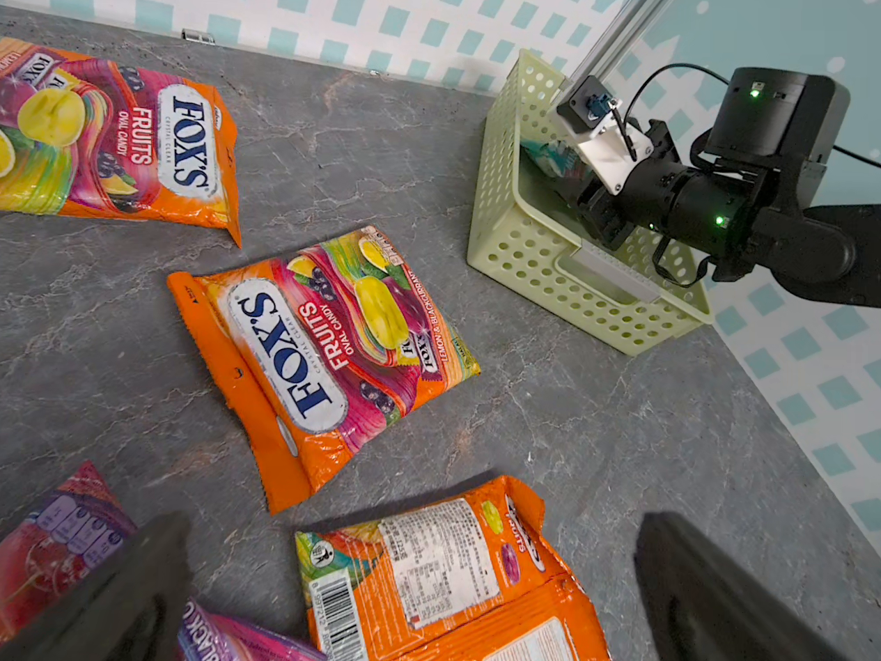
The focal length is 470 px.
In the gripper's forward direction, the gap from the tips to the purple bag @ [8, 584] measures 34 millimeters.
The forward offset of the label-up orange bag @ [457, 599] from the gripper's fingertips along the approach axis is 80 millimeters.
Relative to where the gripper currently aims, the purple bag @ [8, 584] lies 133 millimeters to the left and 67 millimeters down.
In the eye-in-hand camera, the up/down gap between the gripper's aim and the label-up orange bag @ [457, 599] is 154 millimeters down.
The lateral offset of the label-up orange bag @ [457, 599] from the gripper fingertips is 25 millimeters to the right.
